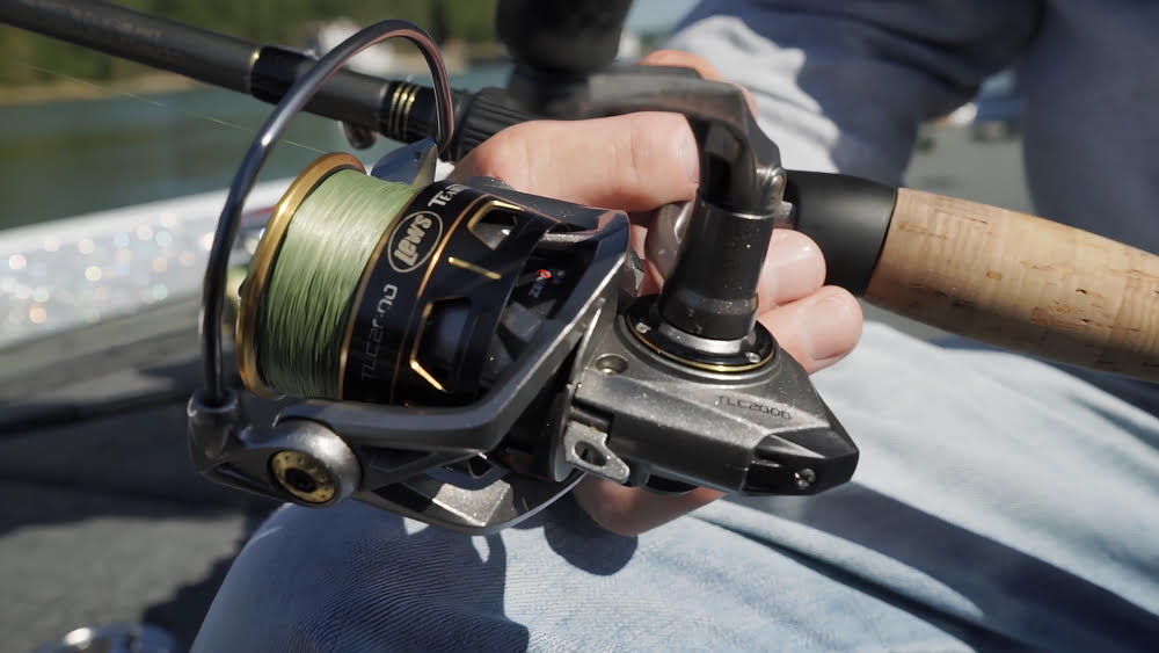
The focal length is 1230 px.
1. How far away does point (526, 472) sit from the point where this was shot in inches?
Around 8.9 inches
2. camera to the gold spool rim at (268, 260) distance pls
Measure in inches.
Around 8.8 inches
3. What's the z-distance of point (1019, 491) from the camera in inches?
Around 12.3 inches
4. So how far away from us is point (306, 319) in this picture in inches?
Around 9.0 inches
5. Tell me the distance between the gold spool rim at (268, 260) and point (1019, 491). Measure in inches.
Around 7.8 inches
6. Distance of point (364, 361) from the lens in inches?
Around 8.8 inches
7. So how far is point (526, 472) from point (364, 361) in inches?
Around 1.4 inches
